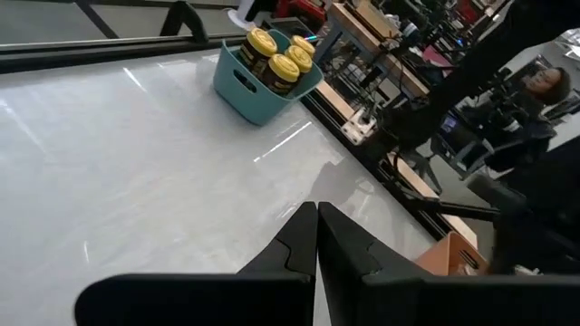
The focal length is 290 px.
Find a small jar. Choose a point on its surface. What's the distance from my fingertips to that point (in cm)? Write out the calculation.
Where the fingertips would meet: pixel (319, 217), depth ≈ 11.0 cm
Small jar: pixel (258, 48), depth ≈ 44.0 cm
Ahead = object depth - fingertip depth = 44.0 - 11.0 = 33.0 cm
Right of the fingertips ≈ -6.0 cm
Down from the fingertips ≈ -19.5 cm
Distance = √(ahead² + right² + down²) = √(33.0² + (-6.0)² + (-19.5)²) = 38.8 cm
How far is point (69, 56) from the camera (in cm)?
35.0
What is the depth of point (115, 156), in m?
0.321
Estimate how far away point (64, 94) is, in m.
0.330
